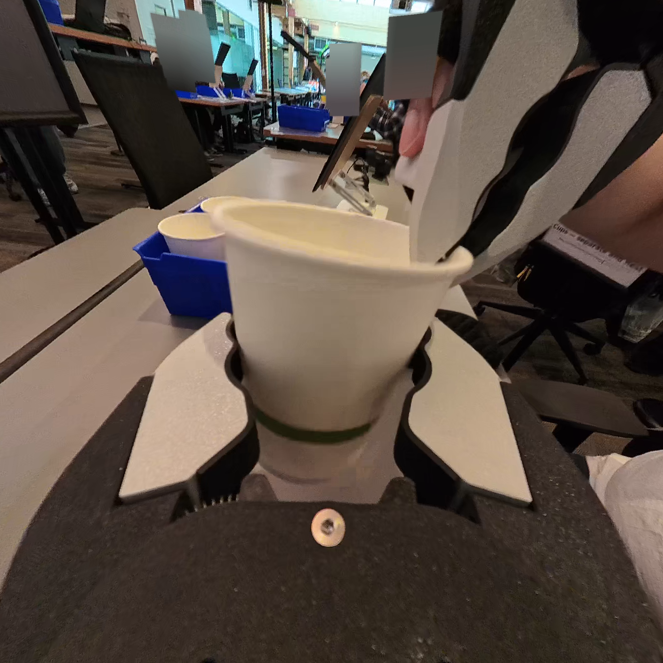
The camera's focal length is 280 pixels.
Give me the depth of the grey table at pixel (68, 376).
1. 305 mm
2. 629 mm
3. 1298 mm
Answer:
1
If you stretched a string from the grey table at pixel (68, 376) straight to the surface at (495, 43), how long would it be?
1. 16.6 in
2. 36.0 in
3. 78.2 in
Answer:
1
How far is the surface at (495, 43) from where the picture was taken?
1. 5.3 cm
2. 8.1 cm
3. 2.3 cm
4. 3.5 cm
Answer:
2
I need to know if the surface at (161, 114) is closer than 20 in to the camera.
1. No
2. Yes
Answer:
1
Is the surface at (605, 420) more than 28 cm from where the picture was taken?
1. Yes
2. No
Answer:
1
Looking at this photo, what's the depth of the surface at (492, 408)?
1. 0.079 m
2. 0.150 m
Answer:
1
